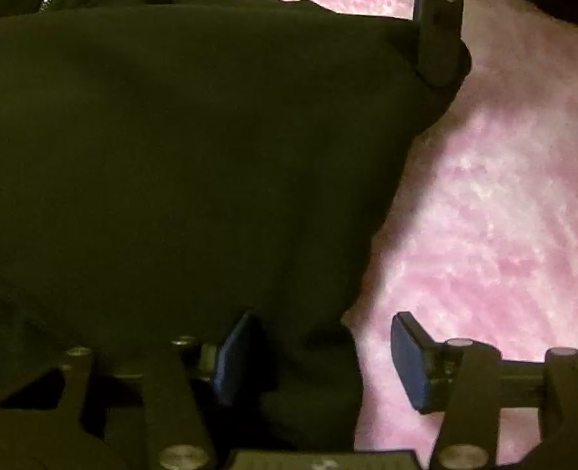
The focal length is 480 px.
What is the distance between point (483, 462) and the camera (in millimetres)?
58

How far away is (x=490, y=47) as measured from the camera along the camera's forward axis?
0.815ft

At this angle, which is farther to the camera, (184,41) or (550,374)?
(184,41)

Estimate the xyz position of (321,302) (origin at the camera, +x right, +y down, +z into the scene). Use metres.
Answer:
(0.011, 0.023, 0.162)

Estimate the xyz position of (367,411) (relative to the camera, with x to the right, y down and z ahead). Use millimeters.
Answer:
(26, 60, 154)

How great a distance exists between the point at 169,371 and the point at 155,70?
0.486 feet

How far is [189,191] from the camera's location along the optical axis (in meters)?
0.179

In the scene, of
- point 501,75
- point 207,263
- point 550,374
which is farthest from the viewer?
point 501,75

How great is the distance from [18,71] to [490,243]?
0.235 metres

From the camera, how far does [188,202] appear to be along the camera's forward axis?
176mm

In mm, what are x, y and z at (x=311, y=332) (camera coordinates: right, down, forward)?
(7, 32, 158)

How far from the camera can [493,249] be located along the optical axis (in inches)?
7.26

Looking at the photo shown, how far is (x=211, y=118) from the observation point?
0.629ft

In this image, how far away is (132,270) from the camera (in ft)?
0.532

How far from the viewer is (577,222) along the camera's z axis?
0.190m

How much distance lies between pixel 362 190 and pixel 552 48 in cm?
18.3

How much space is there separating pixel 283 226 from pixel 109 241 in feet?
0.210

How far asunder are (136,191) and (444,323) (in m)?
0.126

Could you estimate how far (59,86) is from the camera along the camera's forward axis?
0.645 feet

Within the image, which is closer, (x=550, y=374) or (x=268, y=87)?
(x=550, y=374)

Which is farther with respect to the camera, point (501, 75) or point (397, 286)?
point (501, 75)

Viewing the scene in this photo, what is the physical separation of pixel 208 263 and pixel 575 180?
6.81 inches

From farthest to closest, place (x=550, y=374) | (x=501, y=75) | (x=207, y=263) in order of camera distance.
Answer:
(x=501, y=75), (x=207, y=263), (x=550, y=374)
